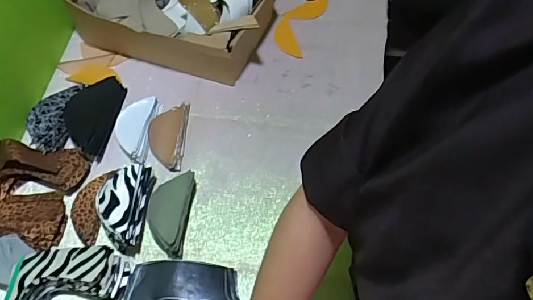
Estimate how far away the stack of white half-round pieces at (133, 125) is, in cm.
73.6
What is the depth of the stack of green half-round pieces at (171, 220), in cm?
65.1
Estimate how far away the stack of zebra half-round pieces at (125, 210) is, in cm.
64.2
